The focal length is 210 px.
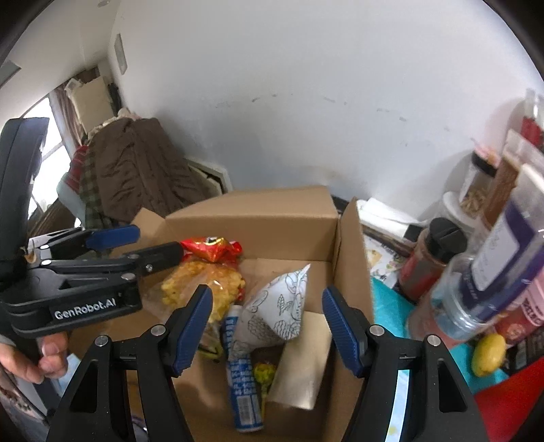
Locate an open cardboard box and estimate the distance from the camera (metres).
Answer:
(251, 218), 0.247 metres

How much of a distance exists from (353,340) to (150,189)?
2.383 ft

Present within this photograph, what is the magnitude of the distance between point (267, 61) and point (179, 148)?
2.742 feet

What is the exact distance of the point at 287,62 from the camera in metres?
0.305

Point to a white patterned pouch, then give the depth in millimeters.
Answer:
(275, 312), 162 millimeters

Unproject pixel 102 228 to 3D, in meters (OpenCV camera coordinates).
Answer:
(-0.542, -0.012, 0.523)

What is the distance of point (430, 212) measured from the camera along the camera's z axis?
0.912 ft

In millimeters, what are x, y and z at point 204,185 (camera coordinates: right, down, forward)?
(-279, -199, 860)

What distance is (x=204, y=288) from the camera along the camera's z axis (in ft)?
0.343

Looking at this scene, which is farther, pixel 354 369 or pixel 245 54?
pixel 245 54

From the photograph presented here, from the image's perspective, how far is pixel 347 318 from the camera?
0.268ft

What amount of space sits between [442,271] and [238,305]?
0.781ft

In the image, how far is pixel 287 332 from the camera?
0.520ft

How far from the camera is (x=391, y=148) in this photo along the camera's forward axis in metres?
0.278

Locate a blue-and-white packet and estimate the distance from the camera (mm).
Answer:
(242, 376), 171 mm

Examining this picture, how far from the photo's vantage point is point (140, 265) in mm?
109

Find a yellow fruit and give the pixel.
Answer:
(488, 353)

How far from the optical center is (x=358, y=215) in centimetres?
17.1

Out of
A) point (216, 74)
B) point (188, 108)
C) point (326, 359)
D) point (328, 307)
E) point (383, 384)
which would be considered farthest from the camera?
point (188, 108)

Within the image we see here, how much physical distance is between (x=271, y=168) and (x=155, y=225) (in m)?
0.371

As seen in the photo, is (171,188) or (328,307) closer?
(328,307)

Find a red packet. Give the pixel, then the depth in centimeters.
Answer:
(210,248), 23.8 centimeters

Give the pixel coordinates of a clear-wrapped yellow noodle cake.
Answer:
(223, 283)
